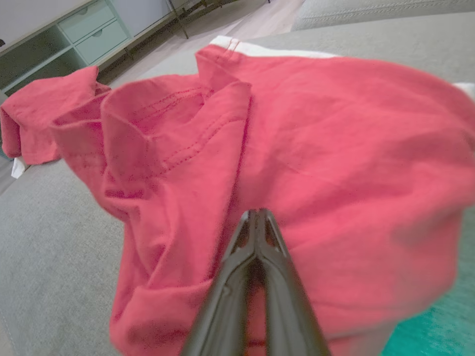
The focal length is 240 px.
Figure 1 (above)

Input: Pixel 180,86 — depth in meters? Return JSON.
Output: {"estimate_m": 0.150}
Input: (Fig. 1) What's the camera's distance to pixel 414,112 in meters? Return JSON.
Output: {"estimate_m": 0.095}
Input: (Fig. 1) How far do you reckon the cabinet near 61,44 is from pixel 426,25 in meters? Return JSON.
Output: {"estimate_m": 2.237}
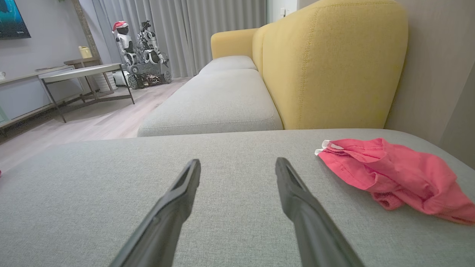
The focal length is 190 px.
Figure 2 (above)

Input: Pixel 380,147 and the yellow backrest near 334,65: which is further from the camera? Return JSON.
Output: {"estimate": "yellow backrest near 334,65"}
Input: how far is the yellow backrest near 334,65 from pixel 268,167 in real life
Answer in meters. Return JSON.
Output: {"estimate_m": 0.381}
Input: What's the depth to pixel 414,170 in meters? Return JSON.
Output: {"estimate_m": 0.227}
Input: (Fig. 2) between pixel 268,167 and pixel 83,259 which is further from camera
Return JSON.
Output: {"estimate": "pixel 268,167"}
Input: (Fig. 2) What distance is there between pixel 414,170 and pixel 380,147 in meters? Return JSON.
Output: {"estimate_m": 0.058}
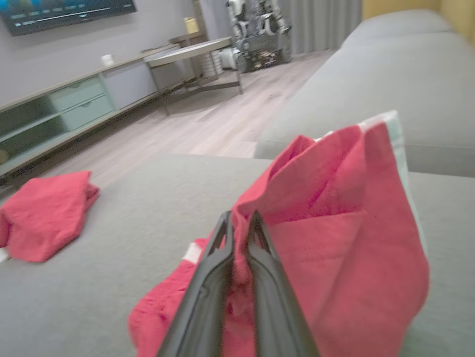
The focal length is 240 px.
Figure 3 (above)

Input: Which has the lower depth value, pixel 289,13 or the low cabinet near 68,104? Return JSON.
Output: {"estimate": "low cabinet near 68,104"}
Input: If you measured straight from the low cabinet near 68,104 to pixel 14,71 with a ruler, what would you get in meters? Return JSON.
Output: {"estimate_m": 0.449}
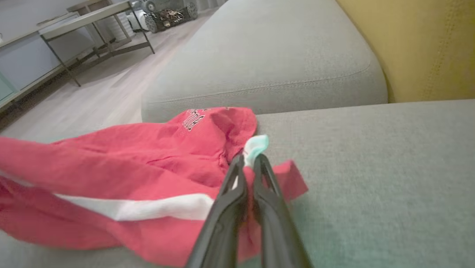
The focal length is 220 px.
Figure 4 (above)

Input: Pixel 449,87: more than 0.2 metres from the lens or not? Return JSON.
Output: {"estimate": true}
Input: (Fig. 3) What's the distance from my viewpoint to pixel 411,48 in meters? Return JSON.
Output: {"estimate_m": 0.892}
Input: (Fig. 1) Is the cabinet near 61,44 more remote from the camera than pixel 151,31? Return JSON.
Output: {"estimate": false}
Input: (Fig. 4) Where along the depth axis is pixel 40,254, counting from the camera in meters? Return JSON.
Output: {"estimate_m": 0.200}
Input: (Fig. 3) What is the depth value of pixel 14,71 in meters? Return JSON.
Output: {"estimate_m": 1.824}
